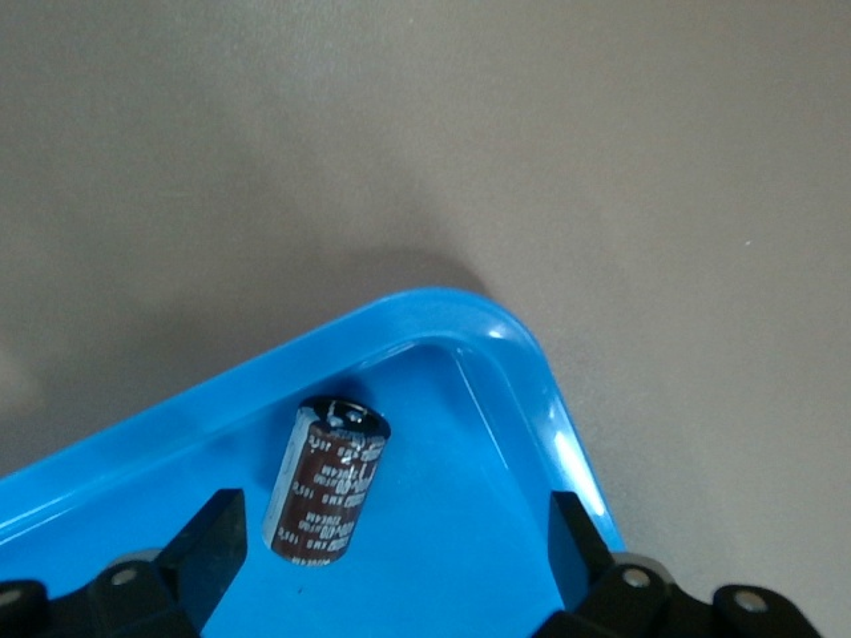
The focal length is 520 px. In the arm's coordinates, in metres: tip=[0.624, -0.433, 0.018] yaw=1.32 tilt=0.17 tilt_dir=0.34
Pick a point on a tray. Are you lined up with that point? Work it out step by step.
Tray: at (444, 558)
Going straight down, the gripper lands at: (395, 484)
Offset right in the image ≈ 0.018 m
Offset up in the image ≈ -0.033 m
Image right, in the arm's axes = (cos(yaw), sin(yaw)) = (cos(1.32), sin(1.32)) = (0.248, 0.969)
Image up, in the arm's axes = (-sin(yaw), cos(yaw)) = (-0.969, 0.248)
Move = offset right × image right + offset up × image up = 0.018 × (0.248, 0.969) + (-0.033) × (-0.969, 0.248) = (0.036, 0.009) m
Target = tip + move = (0.624, -0.433) + (0.036, 0.009) = (0.660, -0.424) m
Distance to move = √(0.036² + 0.009²) = 0.037 m
Lined up (within 0.02 m)? 0.037 ≥ 0.02, so no
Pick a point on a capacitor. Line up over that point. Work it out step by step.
Capacitor: at (338, 439)
Going straight down, the gripper lands at: (395, 484)
Offset right in the image ≈ -0.016 m
Offset up in the image ≈ 0.032 m
Image right, in the arm's axes = (cos(yaw), sin(yaw)) = (cos(1.32), sin(1.32)) = (0.248, 0.969)
Image up, in the arm's axes = (-sin(yaw), cos(yaw)) = (-0.969, 0.248)
Move = offset right × image right + offset up × image up = -0.016 × (0.248, 0.969) + 0.032 × (-0.969, 0.248) = (-0.035, -0.008) m
Target = tip + move = (0.624, -0.433) + (-0.035, -0.008) = (0.589, -0.441) m
Distance to move = √((-0.035)² + (-0.008)²) = 0.036 m
Lined up before the move (within 0.02 m)? 0.036 ≥ 0.02, so no
